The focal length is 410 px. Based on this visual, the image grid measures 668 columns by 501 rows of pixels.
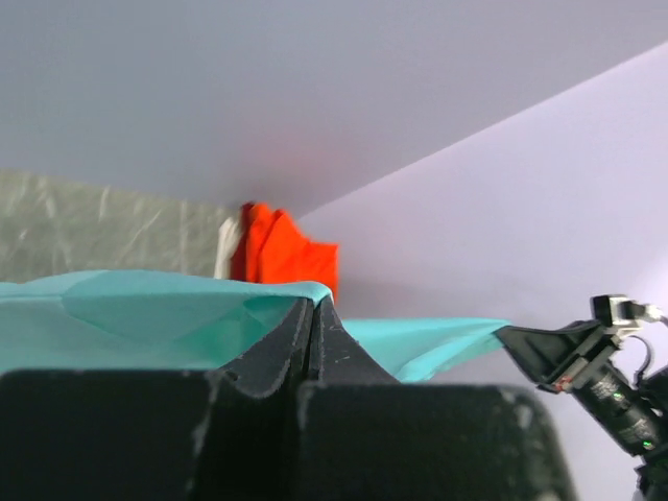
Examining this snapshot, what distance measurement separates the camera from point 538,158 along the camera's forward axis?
2.616ft

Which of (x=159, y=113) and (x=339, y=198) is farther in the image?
(x=339, y=198)

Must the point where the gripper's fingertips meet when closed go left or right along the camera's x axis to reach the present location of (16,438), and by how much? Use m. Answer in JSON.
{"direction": "left", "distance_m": 0.018}

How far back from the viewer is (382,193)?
37.54 inches

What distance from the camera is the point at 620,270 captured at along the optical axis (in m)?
0.73

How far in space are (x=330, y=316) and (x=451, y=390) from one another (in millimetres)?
85

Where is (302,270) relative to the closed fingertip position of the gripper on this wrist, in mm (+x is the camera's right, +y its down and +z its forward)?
(-55, 18, 671)

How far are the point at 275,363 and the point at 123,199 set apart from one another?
2.158 feet

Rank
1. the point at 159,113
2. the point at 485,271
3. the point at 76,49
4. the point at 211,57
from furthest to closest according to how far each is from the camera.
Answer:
the point at 485,271
the point at 159,113
the point at 211,57
the point at 76,49

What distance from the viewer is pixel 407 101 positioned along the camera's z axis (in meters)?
0.66

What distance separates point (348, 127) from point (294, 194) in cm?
24.9

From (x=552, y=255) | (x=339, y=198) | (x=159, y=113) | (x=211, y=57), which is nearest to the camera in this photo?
(x=211, y=57)

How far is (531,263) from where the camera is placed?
797mm

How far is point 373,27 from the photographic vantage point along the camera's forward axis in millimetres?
477

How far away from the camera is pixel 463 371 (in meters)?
0.85

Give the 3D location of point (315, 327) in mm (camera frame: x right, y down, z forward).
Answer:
(-5, 20, 110)

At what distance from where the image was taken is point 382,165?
888 mm

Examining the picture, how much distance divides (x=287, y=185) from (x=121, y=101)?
0.40 m

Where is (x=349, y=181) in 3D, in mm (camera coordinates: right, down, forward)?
(37, -161, 917)

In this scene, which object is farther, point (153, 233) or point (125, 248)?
point (153, 233)

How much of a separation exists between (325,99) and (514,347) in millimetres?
419

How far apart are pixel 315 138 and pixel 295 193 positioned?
0.22 meters

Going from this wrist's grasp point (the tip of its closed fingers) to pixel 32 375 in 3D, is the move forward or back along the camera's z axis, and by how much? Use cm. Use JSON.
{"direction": "back", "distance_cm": 11.5}

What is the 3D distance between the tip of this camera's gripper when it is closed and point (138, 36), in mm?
383

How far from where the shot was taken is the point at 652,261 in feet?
2.31

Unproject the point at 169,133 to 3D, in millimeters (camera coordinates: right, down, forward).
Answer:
(-223, -164, 557)

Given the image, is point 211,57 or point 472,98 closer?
point 211,57
